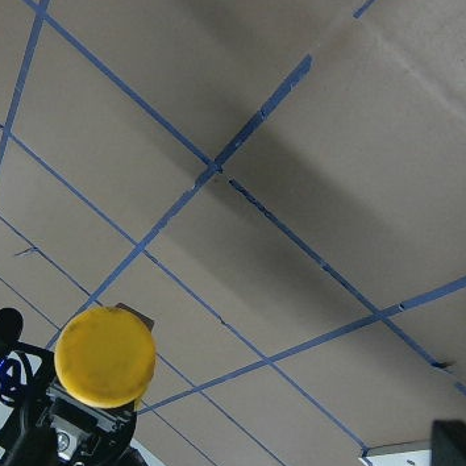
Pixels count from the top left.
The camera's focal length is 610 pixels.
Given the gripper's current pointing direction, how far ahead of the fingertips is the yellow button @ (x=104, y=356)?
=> 16.1 cm
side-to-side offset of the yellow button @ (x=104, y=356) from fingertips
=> Left: 6.1 cm
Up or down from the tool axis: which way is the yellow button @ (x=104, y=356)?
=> Down
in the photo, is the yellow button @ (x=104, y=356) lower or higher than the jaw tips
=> Higher
